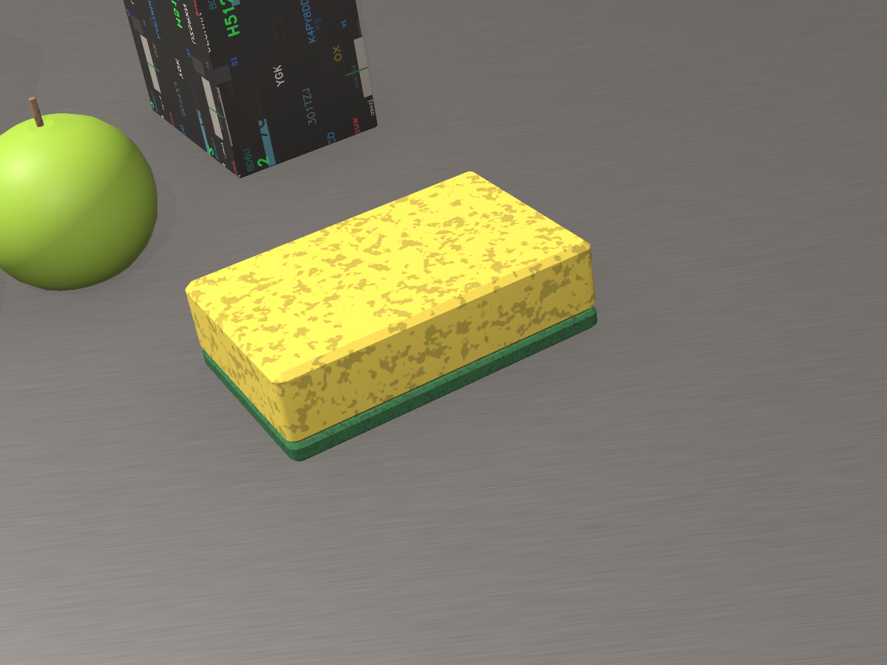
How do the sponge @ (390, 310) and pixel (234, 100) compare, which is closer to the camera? the sponge @ (390, 310)
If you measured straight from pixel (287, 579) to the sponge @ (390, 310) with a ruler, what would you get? 3.4 inches
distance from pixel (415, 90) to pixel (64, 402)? 9.4 inches
